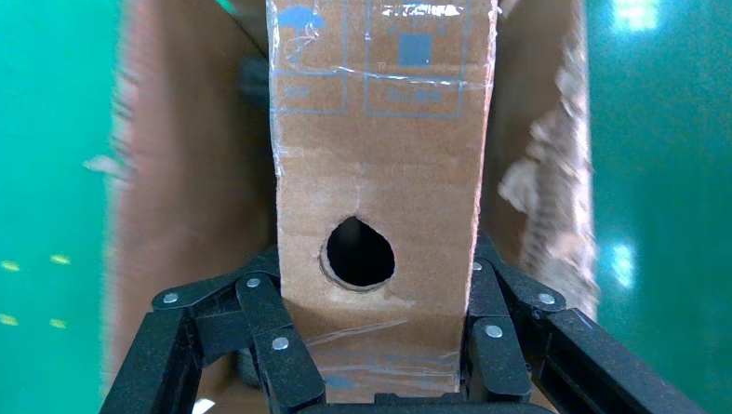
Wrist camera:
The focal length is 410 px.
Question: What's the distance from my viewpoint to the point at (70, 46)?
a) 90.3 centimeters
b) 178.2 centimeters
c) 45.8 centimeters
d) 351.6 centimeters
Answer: c

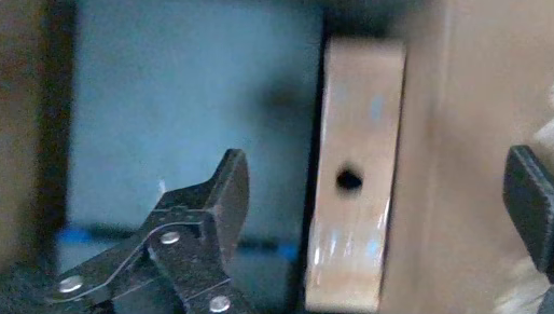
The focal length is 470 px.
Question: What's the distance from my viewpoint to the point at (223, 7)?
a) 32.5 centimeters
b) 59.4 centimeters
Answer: a

